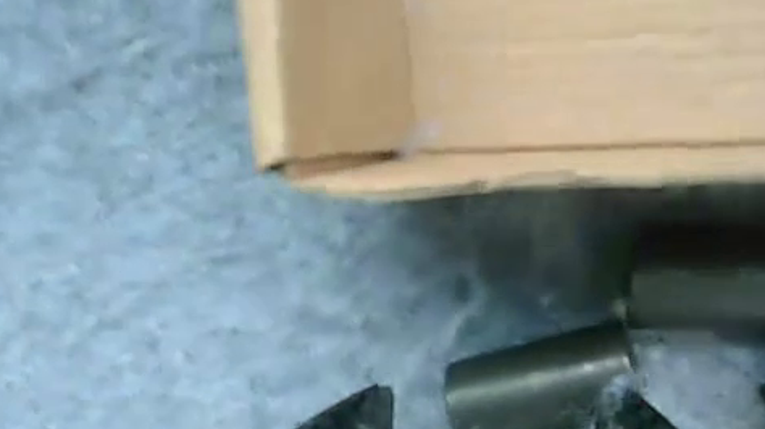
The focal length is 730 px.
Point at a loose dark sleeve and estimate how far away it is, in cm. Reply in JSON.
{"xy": [541, 386], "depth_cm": 12.9}
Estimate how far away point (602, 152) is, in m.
0.119
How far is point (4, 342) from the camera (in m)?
0.172
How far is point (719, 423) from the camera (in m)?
0.137
